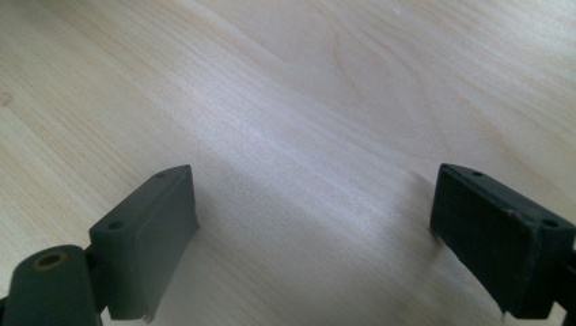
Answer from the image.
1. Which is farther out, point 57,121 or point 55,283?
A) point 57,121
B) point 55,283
A)
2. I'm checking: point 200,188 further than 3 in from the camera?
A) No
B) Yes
B)
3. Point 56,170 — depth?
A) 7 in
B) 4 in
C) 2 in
B)
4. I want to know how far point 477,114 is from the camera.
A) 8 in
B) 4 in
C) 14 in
B)
